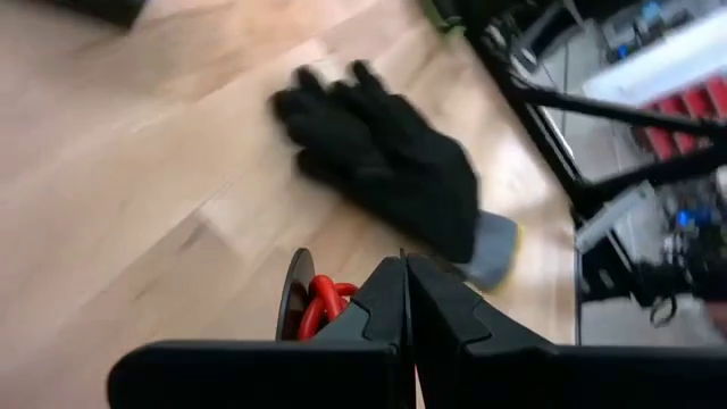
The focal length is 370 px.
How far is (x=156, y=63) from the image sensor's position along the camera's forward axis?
0.198 meters

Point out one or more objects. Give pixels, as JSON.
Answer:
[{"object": "black flange", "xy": [298, 293]}]

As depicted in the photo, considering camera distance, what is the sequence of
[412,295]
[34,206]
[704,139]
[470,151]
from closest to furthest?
[412,295]
[34,206]
[470,151]
[704,139]

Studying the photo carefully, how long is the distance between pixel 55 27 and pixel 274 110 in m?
0.114

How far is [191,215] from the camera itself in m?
0.184

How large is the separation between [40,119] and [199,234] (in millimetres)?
80

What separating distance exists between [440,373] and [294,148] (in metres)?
0.199

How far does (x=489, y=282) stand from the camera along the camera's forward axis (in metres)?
0.287

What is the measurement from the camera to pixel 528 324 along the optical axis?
0.386 meters

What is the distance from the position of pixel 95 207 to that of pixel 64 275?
1.20 inches

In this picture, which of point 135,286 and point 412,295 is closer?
point 412,295

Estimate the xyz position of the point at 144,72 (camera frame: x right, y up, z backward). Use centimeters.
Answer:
(-11.6, 7.1, -19.2)

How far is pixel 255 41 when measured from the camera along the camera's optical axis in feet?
0.832

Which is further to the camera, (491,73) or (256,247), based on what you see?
(491,73)

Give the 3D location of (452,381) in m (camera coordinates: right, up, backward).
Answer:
(0.015, -0.030, -0.062)

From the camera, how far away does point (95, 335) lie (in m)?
0.142

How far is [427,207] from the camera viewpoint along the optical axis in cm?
27.2

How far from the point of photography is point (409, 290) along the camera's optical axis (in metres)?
0.087
